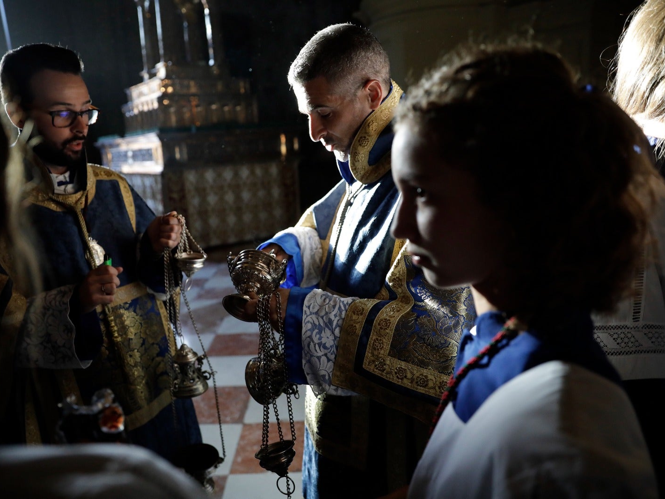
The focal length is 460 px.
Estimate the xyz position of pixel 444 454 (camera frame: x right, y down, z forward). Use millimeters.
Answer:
(148, 270, 614)

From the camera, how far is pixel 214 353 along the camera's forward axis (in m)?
3.26

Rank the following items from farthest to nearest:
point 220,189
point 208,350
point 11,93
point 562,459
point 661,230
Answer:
point 220,189
point 208,350
point 11,93
point 661,230
point 562,459

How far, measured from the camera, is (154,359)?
151 centimetres

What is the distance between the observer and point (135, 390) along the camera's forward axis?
4.72 ft

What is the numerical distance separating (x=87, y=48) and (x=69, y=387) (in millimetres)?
6511

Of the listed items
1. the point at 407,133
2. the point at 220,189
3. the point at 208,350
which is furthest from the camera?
the point at 220,189

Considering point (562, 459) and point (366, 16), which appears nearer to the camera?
point (562, 459)

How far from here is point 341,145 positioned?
133 cm

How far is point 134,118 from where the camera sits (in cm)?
658

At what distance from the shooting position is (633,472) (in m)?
0.44

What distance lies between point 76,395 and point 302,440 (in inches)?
47.7

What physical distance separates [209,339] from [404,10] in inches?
109

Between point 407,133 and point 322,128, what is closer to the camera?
point 407,133

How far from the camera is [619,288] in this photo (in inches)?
23.3

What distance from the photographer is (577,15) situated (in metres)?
2.65

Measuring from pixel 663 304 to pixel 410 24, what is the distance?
8.95ft

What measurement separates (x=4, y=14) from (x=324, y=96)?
18.0 ft

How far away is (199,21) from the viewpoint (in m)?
6.21

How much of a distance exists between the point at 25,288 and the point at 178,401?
0.63 m

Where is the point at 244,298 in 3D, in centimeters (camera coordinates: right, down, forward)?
(-21, 11, 108)

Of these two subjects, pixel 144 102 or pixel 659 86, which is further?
pixel 144 102

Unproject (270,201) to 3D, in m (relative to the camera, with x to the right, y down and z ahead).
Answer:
(-0.85, -0.65, 6.32)
